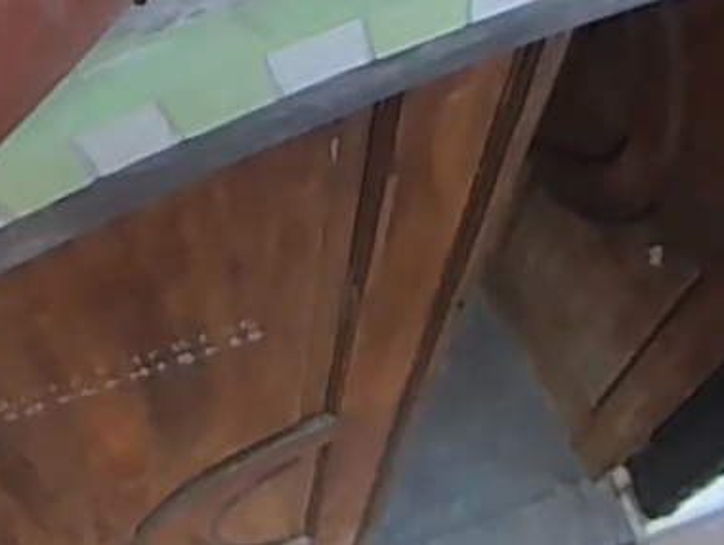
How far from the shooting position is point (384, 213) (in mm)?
948

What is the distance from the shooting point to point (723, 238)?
2028 millimetres

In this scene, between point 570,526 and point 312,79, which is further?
point 570,526

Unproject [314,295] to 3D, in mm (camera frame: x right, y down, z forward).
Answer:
(-44, 20, 1066)

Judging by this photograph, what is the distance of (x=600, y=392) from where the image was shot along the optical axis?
270.7 cm

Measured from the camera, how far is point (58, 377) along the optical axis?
1000 millimetres

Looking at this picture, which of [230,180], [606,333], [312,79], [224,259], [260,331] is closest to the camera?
[312,79]

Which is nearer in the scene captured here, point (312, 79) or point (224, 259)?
point (312, 79)

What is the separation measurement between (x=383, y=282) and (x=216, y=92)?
572 millimetres

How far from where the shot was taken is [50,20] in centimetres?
27.7

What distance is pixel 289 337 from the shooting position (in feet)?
3.705

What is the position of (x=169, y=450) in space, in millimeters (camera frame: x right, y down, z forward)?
(-212, 194, 1287)

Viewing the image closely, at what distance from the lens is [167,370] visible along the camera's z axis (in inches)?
42.27

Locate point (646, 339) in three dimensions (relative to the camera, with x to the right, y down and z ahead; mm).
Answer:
(537, 124, 2352)

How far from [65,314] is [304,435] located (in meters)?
0.612

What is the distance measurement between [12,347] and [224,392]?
1.012ft

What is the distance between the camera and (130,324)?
0.959 m

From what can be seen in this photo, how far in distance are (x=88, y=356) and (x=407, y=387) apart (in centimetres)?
49.6

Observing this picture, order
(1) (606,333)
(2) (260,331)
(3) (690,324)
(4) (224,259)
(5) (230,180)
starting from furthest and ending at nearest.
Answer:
(1) (606,333)
(3) (690,324)
(2) (260,331)
(4) (224,259)
(5) (230,180)

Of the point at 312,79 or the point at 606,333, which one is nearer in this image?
the point at 312,79

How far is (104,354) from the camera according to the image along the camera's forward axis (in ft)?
3.274

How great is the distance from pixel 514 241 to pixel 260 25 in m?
2.441

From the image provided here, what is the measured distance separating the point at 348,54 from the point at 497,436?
2.375m
